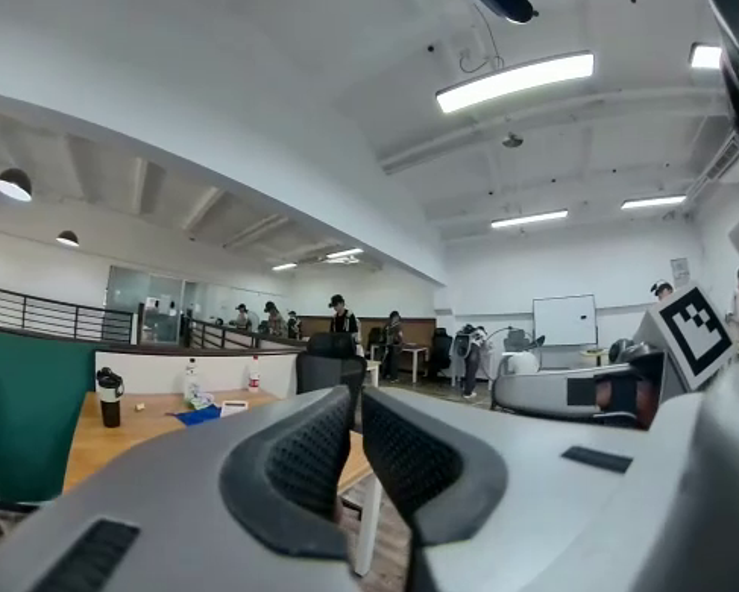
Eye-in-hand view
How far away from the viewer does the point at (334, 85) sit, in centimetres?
Estimated at 182.7 centimetres.
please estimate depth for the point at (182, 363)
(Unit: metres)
Its depth is about 0.980 metres.
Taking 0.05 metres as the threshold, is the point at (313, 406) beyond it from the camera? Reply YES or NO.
YES.
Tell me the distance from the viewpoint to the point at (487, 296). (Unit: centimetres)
451.2 centimetres or so.
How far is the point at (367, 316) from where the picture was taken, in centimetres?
Close to 560.1 centimetres.
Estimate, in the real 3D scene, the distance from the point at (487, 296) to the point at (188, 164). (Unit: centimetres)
roughly 505.5 centimetres
